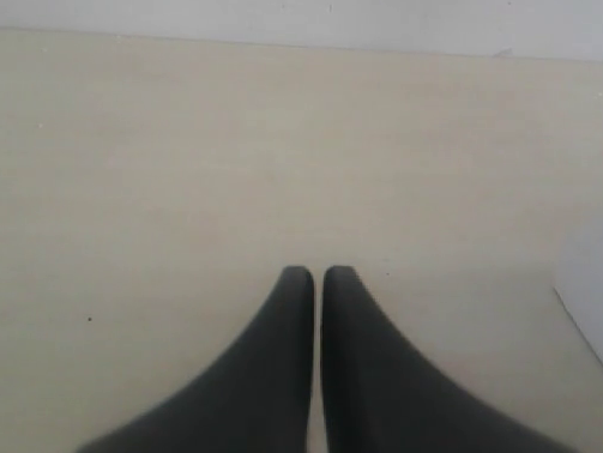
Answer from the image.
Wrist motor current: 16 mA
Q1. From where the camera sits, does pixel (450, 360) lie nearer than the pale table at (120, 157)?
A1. yes

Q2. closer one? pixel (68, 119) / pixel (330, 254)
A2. pixel (330, 254)

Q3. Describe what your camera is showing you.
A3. I see a mostly bare, pale beige surface with a few tiny dark specks on it. My two dark gripper fingers reach in from the bottom of the view. Part of a whitish object shows at the right edge, and a pale strip runs along the top.

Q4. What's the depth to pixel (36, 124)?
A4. 49.3 cm

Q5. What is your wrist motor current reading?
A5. 16 mA

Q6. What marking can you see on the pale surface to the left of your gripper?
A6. A small dark speck

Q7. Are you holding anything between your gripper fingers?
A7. No, there is nothing between my gripper fingers.

